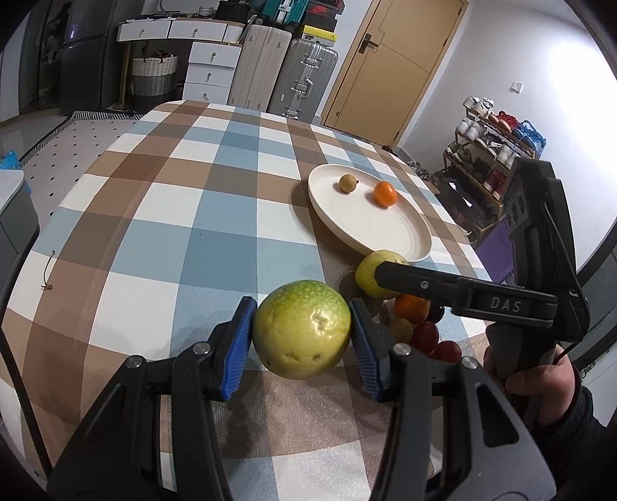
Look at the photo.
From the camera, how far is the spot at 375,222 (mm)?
It's roughly 376 millimetres from the lens.
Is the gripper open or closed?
It is partly open, with its fingers closed around a fruit.
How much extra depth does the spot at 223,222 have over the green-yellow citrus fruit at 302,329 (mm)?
By about 179 millimetres.
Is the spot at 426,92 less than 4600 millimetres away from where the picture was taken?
yes
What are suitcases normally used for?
They are used for carrying clothes and belongings when traveling.
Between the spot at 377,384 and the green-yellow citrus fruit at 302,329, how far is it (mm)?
Roughly 36 millimetres in a straight line.
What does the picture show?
A gripper holds a round green-yellow fruit over a table with a checkered cloth, with more fruit, a white plate, suitcases and a shoe rack beyond.
